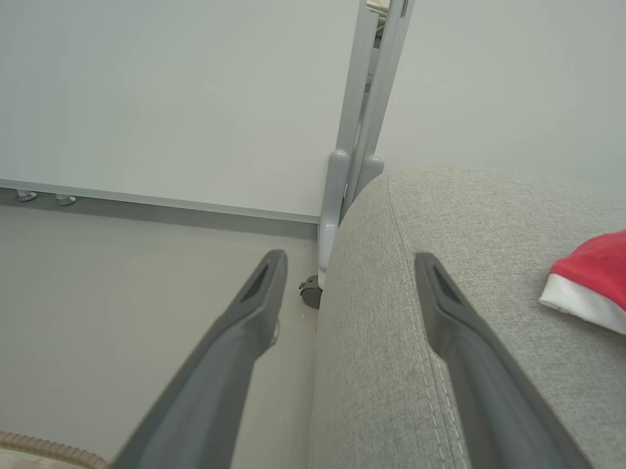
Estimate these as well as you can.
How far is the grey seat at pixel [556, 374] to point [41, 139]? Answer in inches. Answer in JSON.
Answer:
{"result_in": 32.2}
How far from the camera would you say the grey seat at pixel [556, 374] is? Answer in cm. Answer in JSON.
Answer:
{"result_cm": 14.0}
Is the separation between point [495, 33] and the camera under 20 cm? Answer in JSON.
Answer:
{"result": false}
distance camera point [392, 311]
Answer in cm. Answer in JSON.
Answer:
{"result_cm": 20.5}
